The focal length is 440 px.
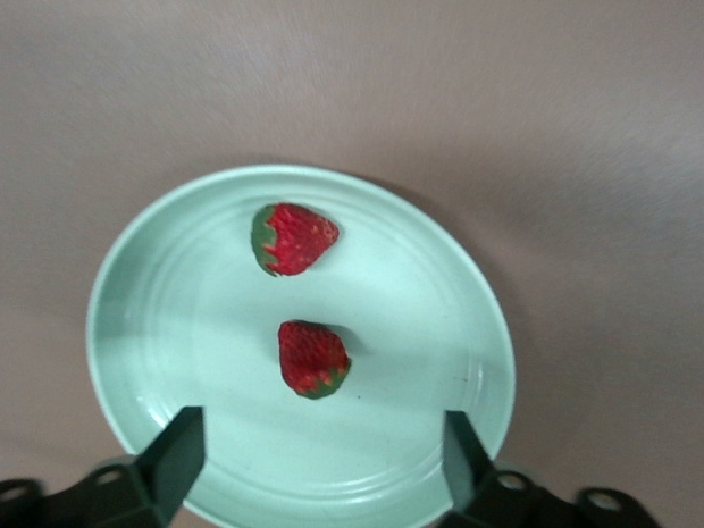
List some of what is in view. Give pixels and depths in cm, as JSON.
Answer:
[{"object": "plate", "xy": [157, 279], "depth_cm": 21.0}]

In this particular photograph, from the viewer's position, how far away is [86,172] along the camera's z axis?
8.29 inches

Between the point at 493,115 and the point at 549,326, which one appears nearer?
the point at 493,115

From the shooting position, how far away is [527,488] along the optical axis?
0.337 feet

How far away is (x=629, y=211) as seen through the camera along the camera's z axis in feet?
0.616

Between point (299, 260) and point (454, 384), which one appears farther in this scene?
point (454, 384)

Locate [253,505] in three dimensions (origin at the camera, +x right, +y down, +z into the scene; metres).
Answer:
(-0.054, 0.134, 0.239)

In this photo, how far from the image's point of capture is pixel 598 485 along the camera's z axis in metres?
0.231

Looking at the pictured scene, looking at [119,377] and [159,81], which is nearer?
[159,81]

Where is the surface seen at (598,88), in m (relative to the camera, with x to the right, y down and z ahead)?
(0.098, -0.070, 0.175)

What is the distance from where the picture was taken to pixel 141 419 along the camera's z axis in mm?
228

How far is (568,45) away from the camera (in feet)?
0.564

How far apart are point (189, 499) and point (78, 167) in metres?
0.179

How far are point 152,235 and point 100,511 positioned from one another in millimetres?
128

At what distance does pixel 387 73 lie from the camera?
0.598ft

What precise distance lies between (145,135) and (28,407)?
0.184 metres

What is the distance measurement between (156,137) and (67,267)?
0.088 metres

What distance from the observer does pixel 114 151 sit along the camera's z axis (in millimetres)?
206
